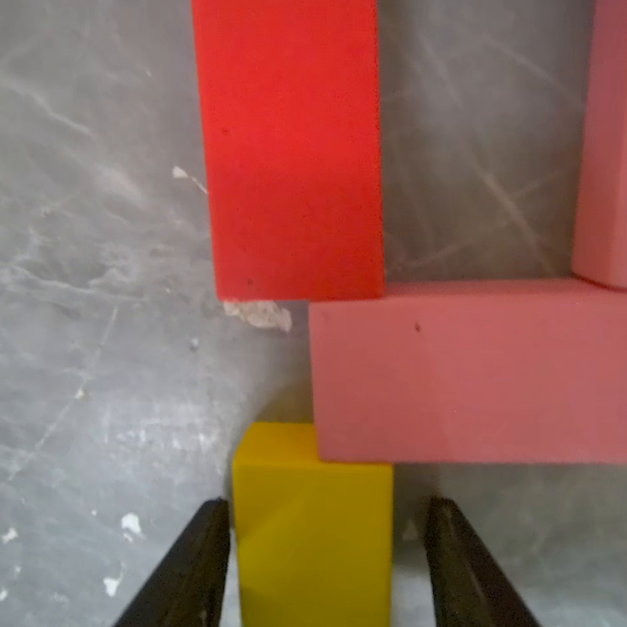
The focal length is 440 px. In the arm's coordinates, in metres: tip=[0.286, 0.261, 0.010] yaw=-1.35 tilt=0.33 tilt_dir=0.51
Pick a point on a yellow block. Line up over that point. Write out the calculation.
Yellow block: pixel (312, 544)
Spot straight below the gripper: (321, 525)
Gap right in the image ≈ 0.000 m
Gap up in the image ≈ 0.003 m
Image right, in the arm's axes = (cos(yaw), sin(yaw)) = (cos(-1.35), sin(-1.35)) = (0.219, -0.976)
Image up, in the arm's axes = (-sin(yaw), cos(yaw)) = (0.976, 0.219)
Move = gap right × image right + gap up × image up = 0.000 × (0.219, -0.976) + 0.003 × (0.976, 0.219) = (0.003, 0.001) m
New position = tip + move = (0.286, 0.261) + (0.003, 0.001) = (0.289, 0.262) m
Distance to move = √(0.003² + 0.001²) = 0.003 m
Lined up already (within 0.02 m)? 0.003 < 0.02, so yes
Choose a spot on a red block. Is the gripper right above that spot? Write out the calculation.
Red block: pixel (290, 92)
Spot straight below the gripper: (321, 525)
Gap right in the image ≈ -0.004 m
Gap up in the image ≈ 0.081 m
Image right, in the arm's axes = (cos(yaw), sin(yaw)) = (cos(-1.35), sin(-1.35)) = (0.219, -0.976)
Image up, in the arm's axes = (-sin(yaw), cos(yaw)) = (0.976, 0.219)
Move = gap right × image right + gap up × image up = -0.004 × (0.219, -0.976) + 0.081 × (0.976, 0.219) = (0.078, 0.022) m
New position = tip + move = (0.286, 0.261) + (0.078, 0.022) = (0.364, 0.283) m
Distance to move = √(0.078² + 0.022²) = 0.081 m
Lined up (within 0.02 m)? 0.081 ≥ 0.02, so no
